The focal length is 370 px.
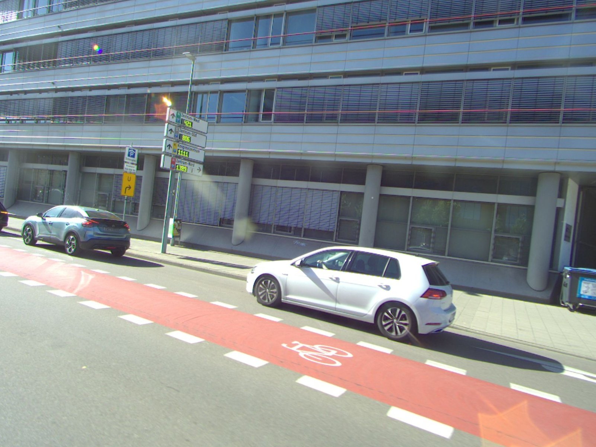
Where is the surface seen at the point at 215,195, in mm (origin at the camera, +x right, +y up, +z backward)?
(-4176, 1378, -18438)

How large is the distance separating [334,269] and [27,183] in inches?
1256

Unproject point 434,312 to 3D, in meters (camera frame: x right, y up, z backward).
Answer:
(2.17, -1.37, -5.90)

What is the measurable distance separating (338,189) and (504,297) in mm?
7348

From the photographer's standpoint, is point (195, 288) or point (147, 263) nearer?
point (195, 288)

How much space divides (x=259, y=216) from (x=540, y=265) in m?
11.2

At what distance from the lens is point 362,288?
6.45 meters

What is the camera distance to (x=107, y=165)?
2155 centimetres

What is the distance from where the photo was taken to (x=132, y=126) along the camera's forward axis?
1923cm

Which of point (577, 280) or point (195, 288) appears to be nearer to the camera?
point (195, 288)

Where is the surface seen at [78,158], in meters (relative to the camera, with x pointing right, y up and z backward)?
(-13.17, 3.78, -21.77)

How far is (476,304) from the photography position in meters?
11.0

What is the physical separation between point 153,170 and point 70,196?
6328 mm

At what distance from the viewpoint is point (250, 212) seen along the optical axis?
17.6 m

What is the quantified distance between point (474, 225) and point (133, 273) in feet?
40.0

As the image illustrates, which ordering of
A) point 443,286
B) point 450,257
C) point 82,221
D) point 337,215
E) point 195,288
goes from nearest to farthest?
point 443,286 → point 195,288 → point 82,221 → point 450,257 → point 337,215

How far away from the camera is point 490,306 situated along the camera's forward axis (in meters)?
10.8

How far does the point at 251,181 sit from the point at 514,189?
428 inches

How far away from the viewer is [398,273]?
250 inches

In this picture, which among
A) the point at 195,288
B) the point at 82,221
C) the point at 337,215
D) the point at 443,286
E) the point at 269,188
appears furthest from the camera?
the point at 269,188

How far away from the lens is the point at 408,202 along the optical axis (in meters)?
15.3

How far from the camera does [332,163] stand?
15.8 meters

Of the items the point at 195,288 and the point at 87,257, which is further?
the point at 87,257
